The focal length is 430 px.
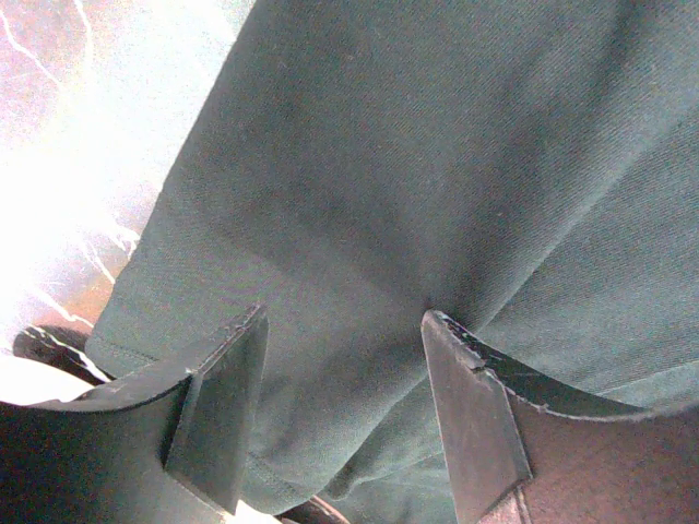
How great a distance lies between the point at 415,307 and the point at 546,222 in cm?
5.4

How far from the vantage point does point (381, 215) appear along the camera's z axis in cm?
14.2

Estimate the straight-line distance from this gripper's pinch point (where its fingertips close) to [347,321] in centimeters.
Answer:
2.0

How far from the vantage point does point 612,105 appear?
103 mm

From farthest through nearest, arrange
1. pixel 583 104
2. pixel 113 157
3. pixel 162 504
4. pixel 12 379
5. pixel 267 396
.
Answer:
pixel 12 379 > pixel 267 396 > pixel 113 157 > pixel 583 104 > pixel 162 504

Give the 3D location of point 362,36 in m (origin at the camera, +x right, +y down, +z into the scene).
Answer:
(0.003, -0.061, 0.113)

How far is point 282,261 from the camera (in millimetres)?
164

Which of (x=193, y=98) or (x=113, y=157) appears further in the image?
(x=113, y=157)

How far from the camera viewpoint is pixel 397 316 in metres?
0.160

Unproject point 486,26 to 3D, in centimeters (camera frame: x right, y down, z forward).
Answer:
(3.3, -5.8, 10.3)

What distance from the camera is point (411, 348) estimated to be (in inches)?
6.48

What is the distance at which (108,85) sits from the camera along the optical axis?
146 millimetres

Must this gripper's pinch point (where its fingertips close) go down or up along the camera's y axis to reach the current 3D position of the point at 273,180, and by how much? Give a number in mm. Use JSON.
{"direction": "up", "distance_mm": 49}

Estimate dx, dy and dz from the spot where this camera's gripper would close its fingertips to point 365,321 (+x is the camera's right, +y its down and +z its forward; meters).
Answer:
(0.007, 0.002, 0.017)

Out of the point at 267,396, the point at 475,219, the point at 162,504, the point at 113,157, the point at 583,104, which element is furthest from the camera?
the point at 267,396

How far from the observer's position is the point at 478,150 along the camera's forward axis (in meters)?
0.121

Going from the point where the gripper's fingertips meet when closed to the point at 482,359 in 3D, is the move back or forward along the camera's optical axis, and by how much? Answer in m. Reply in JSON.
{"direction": "back", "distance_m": 0.051}

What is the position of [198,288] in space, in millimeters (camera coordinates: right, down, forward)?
(-66, 10, 183)

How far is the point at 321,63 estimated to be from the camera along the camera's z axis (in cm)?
12.0

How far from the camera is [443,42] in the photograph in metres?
0.108

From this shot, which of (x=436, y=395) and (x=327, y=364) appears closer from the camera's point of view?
(x=436, y=395)

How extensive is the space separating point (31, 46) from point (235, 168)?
0.083 m

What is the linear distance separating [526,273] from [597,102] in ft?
0.169

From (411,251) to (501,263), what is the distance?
0.030m

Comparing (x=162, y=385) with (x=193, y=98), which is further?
(x=193, y=98)

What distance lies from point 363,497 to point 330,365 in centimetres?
12.5

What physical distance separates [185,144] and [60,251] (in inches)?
4.55
